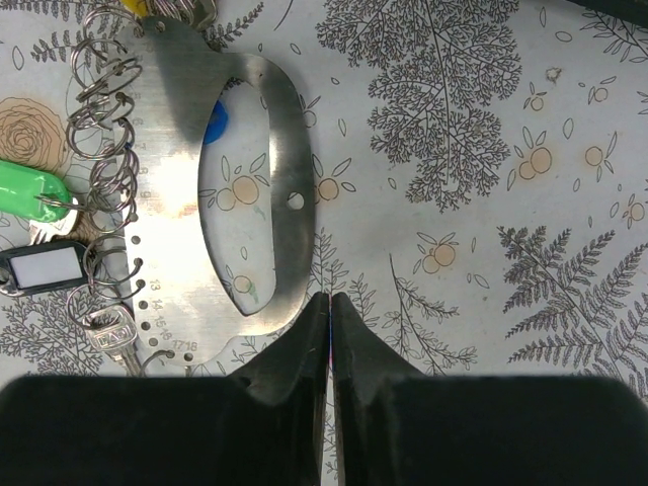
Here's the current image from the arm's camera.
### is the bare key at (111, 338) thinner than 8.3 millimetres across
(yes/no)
No

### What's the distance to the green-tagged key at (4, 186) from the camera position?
187 millimetres

